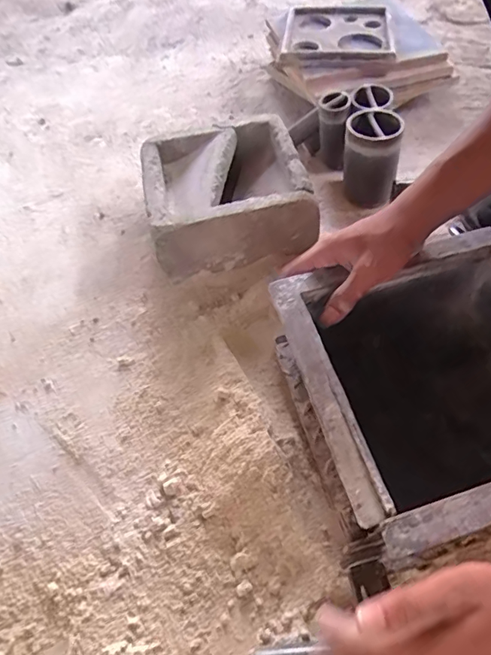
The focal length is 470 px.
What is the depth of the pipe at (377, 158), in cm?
66.7
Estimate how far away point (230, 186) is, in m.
0.588
